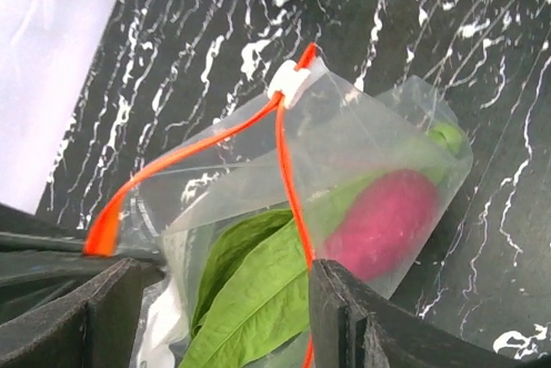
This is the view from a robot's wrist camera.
1. gap between jaw tips and the green leaf near column 224, row 340, in cm?
12.3
